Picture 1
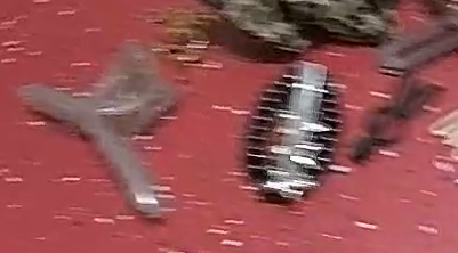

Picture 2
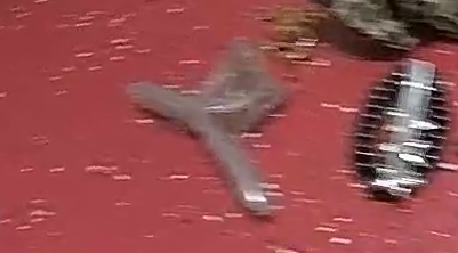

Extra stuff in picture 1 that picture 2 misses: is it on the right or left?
right

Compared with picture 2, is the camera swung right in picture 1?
yes

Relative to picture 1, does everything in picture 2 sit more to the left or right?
right

